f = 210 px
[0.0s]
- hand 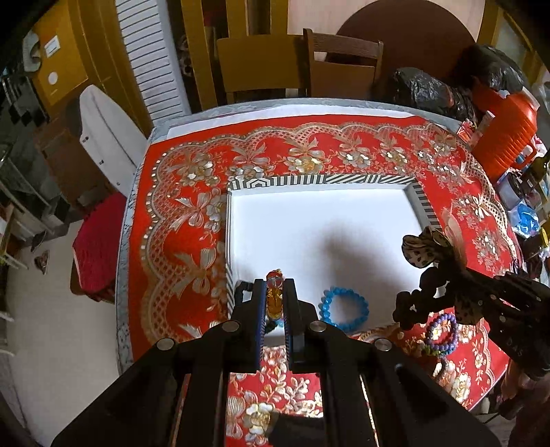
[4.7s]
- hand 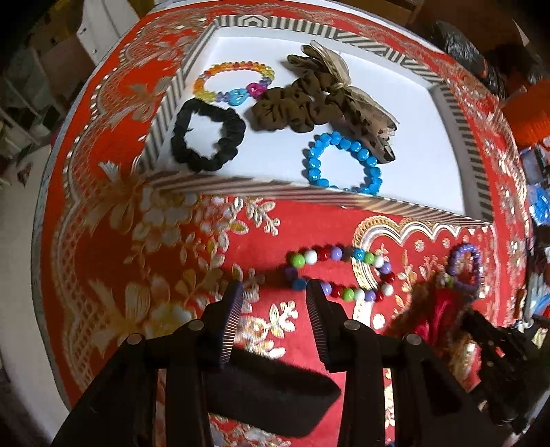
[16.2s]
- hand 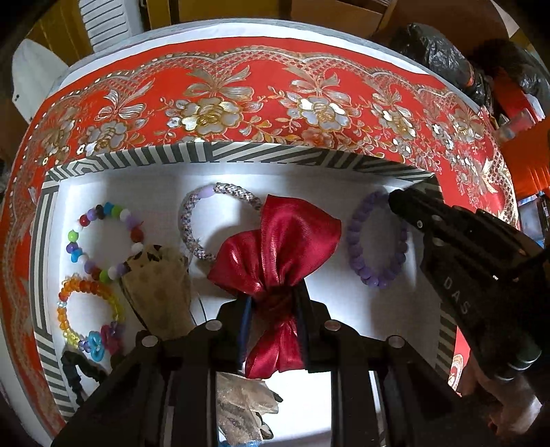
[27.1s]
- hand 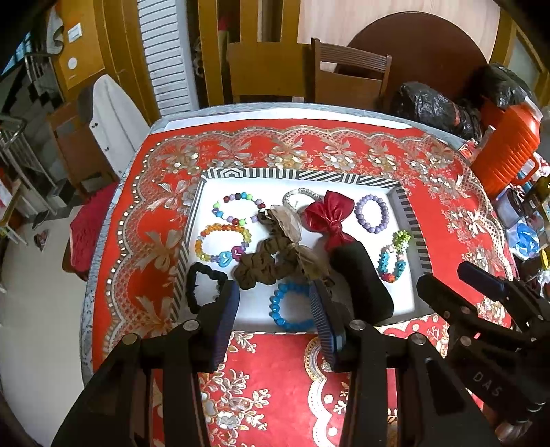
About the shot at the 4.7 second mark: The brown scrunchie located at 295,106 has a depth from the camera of 0.139 m.
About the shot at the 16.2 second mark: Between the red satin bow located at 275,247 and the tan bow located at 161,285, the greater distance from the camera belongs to the red satin bow.
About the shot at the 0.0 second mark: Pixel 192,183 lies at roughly 0.353 m from the camera.
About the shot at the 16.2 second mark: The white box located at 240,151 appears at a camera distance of 0.121 m.
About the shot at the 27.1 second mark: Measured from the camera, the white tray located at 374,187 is 0.334 m away.
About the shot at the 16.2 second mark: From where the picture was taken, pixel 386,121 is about 0.198 m away.
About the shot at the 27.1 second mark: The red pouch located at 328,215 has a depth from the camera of 0.290 m.
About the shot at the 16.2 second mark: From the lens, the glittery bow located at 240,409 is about 0.081 m away.
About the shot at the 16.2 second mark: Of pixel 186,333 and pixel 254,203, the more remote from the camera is pixel 254,203.
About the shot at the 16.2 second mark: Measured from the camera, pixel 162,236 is 0.129 m away.
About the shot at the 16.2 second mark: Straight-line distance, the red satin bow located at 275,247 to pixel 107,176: 0.140 m.
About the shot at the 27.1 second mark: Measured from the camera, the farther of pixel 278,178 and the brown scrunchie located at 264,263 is pixel 278,178.
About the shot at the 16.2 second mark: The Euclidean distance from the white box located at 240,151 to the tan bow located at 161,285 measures 0.089 m.
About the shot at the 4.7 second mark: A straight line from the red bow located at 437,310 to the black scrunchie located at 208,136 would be 0.234 m long.
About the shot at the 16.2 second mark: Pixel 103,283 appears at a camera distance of 0.110 m.
